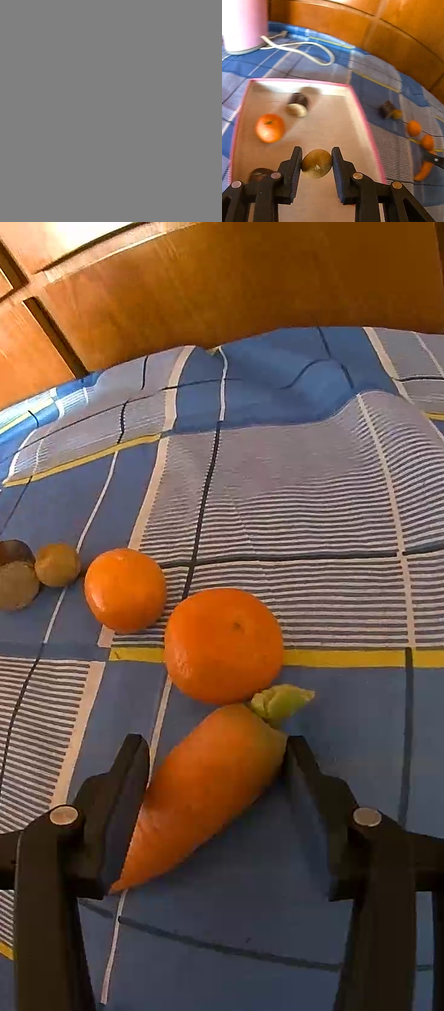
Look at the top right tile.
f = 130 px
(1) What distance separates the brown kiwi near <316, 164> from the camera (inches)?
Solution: 3.9 in
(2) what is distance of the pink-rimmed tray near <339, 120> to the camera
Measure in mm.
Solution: 226 mm
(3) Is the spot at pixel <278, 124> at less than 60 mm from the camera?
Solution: No
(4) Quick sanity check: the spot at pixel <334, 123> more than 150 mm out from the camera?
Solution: Yes
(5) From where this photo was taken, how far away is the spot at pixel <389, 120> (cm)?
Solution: 28.3 cm
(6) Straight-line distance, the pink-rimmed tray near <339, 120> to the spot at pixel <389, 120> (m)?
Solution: 0.132 m
